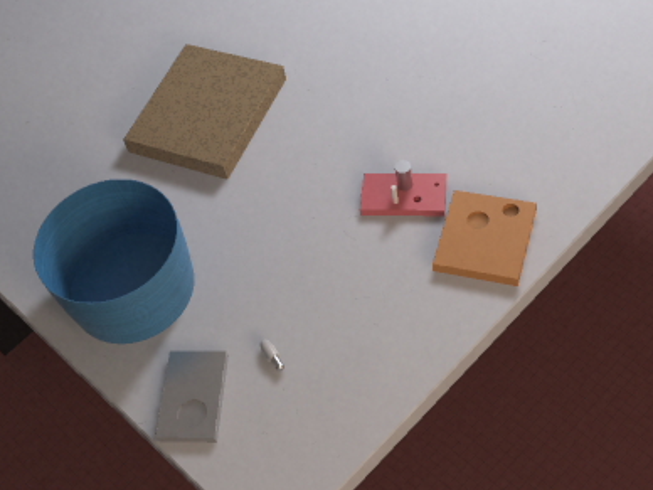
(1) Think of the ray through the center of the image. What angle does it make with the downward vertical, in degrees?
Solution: 35
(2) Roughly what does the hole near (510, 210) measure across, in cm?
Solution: 1.6
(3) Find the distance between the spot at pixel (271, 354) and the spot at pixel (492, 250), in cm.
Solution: 23.3
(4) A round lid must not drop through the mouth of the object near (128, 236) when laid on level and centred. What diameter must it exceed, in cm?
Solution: 14.0
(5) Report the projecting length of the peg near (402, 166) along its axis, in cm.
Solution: 3.0
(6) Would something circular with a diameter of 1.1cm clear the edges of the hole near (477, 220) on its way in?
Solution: yes
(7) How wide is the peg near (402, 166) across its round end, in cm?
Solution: 1.6
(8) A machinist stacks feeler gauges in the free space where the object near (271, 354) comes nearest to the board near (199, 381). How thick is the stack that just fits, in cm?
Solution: 3.2
